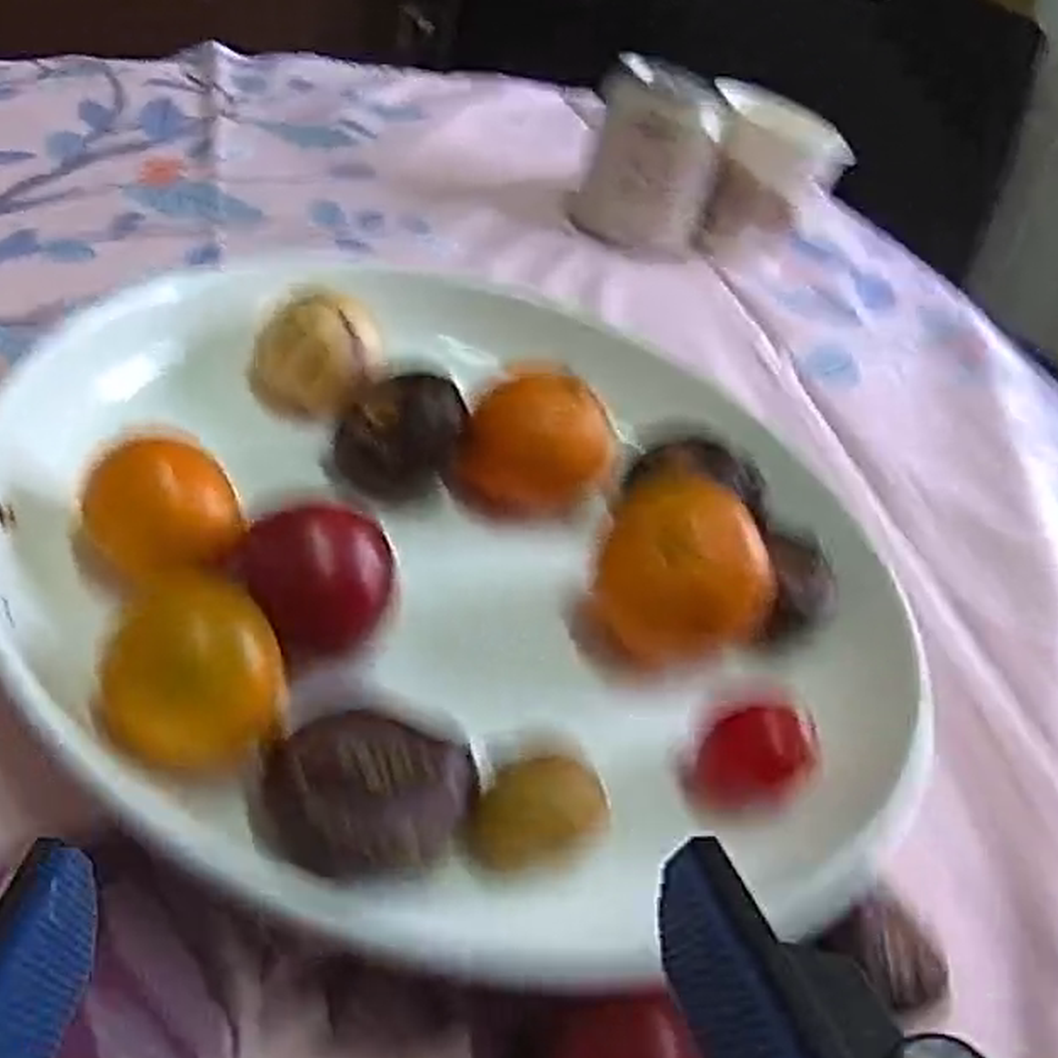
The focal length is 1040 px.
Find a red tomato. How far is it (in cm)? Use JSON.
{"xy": [319, 571], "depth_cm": 22.6}
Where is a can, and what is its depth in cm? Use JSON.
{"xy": [647, 181], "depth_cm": 47.5}
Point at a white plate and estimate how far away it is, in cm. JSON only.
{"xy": [478, 647], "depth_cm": 26.8}
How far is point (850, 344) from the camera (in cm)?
46.8
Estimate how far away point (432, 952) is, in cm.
16.9
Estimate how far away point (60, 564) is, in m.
0.247
